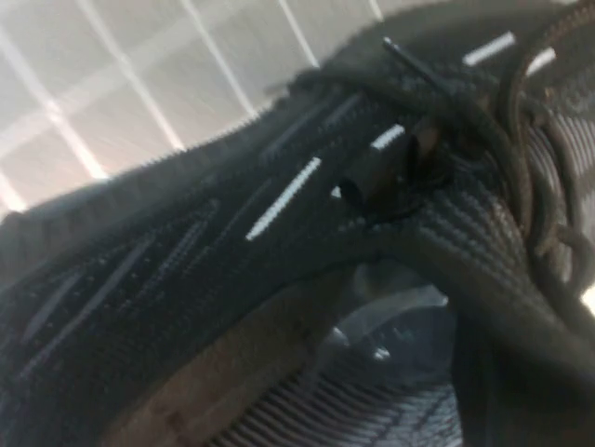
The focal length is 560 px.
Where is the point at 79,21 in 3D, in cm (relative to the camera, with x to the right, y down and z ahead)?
(-9.4, -9.3, 25.3)

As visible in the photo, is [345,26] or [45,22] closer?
[45,22]

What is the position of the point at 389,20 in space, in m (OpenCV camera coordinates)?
(0.049, -0.103, 0.277)

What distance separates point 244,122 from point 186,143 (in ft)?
0.100

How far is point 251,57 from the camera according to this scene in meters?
0.271

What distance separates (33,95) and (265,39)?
110 mm

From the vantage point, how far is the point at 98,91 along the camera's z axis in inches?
10.27

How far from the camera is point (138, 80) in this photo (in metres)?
0.263

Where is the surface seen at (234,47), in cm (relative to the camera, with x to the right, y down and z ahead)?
(-2.6, -8.7, 26.9)

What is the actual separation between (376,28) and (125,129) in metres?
0.131

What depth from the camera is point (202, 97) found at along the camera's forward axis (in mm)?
270

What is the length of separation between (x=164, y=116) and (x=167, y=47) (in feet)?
0.105

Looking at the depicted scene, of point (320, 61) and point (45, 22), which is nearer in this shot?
point (45, 22)

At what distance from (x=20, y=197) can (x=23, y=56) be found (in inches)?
2.52

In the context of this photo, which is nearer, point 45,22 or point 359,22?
point 45,22

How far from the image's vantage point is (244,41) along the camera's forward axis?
269 mm

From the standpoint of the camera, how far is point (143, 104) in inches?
10.47

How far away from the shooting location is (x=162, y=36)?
0.261 metres

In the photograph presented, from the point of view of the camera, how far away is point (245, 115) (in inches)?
10.86

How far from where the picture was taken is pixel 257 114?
27.6cm

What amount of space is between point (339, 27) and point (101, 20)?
4.39 inches
